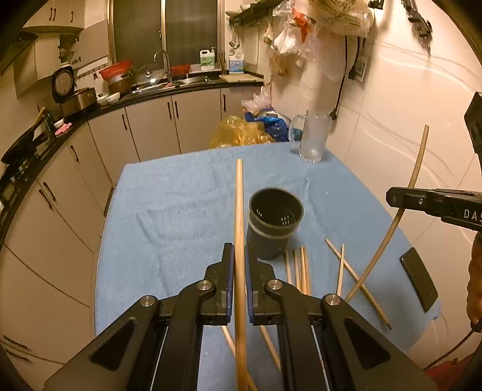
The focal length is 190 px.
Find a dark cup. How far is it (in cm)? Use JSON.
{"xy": [275, 210], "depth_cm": 30.4}
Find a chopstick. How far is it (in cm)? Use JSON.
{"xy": [364, 288], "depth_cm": 24.9}
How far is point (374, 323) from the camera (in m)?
0.203
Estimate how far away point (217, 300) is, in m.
0.073
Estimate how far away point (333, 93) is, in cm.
61.6
